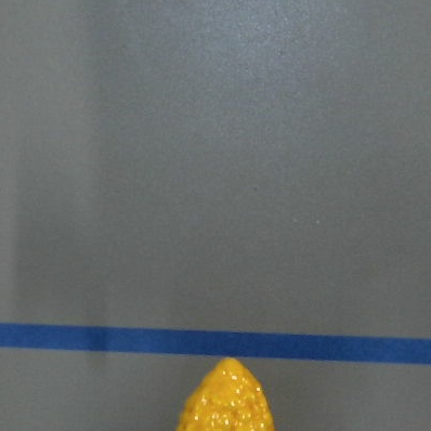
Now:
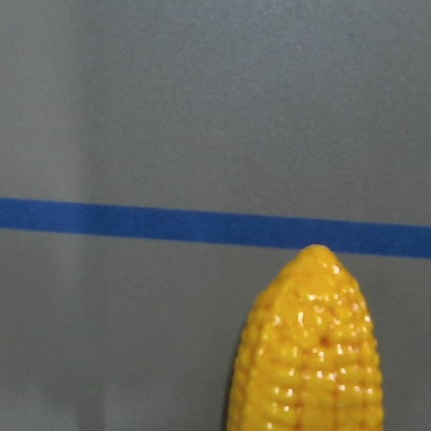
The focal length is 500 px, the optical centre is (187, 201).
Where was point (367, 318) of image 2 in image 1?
[266, 415]
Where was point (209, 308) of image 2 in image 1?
[155, 405]
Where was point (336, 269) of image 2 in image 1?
[241, 378]
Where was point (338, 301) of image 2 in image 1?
[241, 405]
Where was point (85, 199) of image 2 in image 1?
[55, 322]
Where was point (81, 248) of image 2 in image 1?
[53, 361]
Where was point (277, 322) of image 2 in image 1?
[196, 423]
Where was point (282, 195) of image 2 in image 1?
[207, 313]
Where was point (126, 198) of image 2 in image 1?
[87, 320]
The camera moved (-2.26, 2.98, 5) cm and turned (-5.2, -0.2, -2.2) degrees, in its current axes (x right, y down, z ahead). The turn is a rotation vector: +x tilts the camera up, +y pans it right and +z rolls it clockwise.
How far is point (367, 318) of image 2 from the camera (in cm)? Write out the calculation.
Match in image 1: (266, 415)
Lens distortion: small
Without the rotation = (266, 415) rotated by (5.2, 0.2, 2.2) degrees = (258, 366)
Shift in x = 258 - 367 = -109 px
Pixels from centre = 258 - 187 = 71 px
Depth = (focal length · move right - pixels from centre · move ahead) / shift = (500 · (-2.26) - 71 · 5) / (-109) = (-1130 - 355) / (-109) = -1485 / (-109) = 13.6 cm
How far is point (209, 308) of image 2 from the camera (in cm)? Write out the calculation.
Match in image 1: (155, 405)
Lens distortion: small
Without the rotation = (155, 405) rotated by (5.2, 0.2, 2.2) degrees = (151, 353)
Shift in x = 151 - 209 = -58 px
Pixels from centre = 151 - 187 = -36 px
Depth = (focal length · move right - pixels from centre · move ahead) / shift = (500 · (-2.26) - (-36) · 5) / (-58) = (-1130 - (-180)) / (-58) = -950 / (-58) = 16.4 cm
